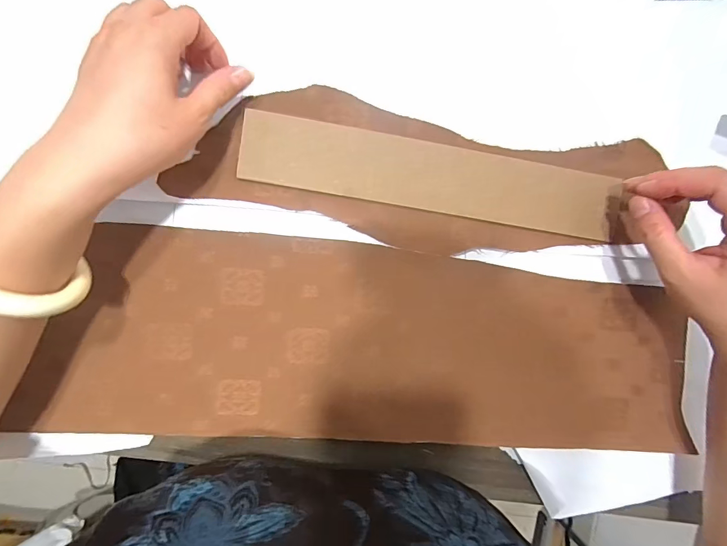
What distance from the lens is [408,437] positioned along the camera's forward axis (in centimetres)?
32.7

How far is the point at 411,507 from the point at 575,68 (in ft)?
1.474

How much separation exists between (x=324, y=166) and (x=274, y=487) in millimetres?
227

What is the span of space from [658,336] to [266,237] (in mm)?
360

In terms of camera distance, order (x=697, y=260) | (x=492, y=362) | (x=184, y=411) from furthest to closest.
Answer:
(x=492, y=362) → (x=184, y=411) → (x=697, y=260)

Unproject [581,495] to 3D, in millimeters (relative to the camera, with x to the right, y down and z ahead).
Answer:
(197, 201, 341)

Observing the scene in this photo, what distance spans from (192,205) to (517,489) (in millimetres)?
373

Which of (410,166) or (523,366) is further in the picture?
(523,366)

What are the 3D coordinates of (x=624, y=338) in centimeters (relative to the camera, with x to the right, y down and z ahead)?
(23.7, 6.0, 34.3)

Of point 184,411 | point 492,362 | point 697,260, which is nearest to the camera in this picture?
point 697,260

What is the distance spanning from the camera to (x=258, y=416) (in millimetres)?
314

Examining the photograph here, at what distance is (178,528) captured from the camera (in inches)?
7.72

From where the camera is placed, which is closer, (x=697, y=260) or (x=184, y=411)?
(x=697, y=260)

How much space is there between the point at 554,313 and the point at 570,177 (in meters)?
0.117

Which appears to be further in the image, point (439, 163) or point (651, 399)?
point (651, 399)

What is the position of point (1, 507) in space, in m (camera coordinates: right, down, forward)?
(-0.965, 0.624, 1.006)

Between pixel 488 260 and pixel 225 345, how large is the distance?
0.756ft

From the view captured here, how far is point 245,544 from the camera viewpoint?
189 mm

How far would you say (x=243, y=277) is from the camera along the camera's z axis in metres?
0.304

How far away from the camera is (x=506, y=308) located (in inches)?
13.03

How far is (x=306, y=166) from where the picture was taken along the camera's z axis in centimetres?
29.9

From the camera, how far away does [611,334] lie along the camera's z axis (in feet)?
1.116

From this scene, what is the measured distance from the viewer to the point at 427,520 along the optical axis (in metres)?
0.223
